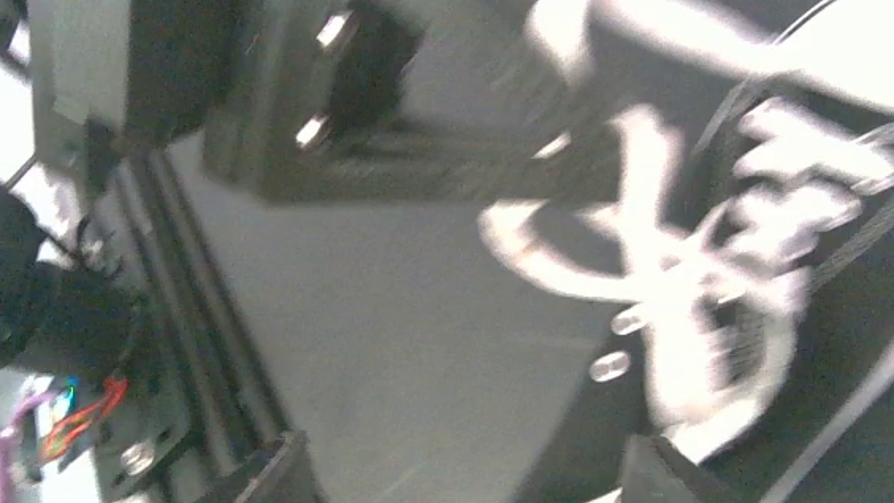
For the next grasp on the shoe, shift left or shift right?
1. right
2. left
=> 1.
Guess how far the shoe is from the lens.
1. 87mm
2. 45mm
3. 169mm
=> 3.
